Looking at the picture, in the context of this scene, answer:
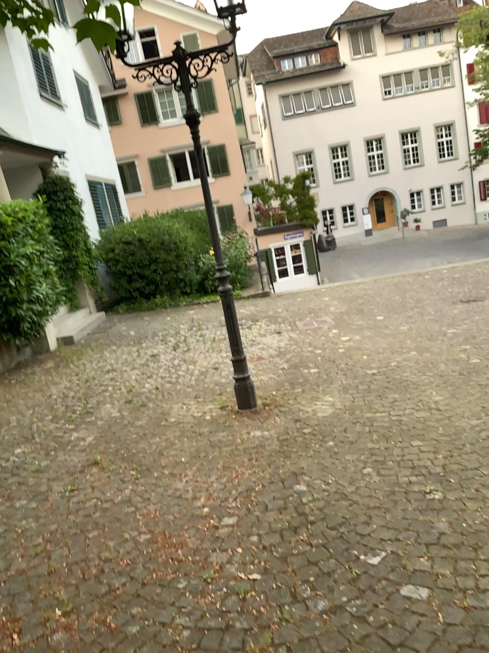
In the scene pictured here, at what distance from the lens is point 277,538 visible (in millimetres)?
2744

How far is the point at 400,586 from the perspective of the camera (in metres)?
2.22

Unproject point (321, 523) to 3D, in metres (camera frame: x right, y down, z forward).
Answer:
(0.39, 1.02, 2.81)

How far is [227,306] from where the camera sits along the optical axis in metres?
4.63

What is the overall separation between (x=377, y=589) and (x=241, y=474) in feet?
4.77

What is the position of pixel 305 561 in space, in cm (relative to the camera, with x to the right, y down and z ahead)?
(28, 109, 251)

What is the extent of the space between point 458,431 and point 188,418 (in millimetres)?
2303

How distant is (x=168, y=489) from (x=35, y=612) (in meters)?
1.16

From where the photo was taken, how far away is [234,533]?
9.38 ft

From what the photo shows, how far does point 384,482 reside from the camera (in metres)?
3.14

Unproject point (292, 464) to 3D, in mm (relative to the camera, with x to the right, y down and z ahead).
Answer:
(313, 920, 3598)

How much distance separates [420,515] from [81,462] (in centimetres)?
266

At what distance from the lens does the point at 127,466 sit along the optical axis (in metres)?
4.03

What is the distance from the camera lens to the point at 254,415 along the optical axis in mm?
4703

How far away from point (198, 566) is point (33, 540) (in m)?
1.14

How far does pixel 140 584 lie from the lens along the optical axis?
8.38 feet

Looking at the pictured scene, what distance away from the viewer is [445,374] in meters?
5.00
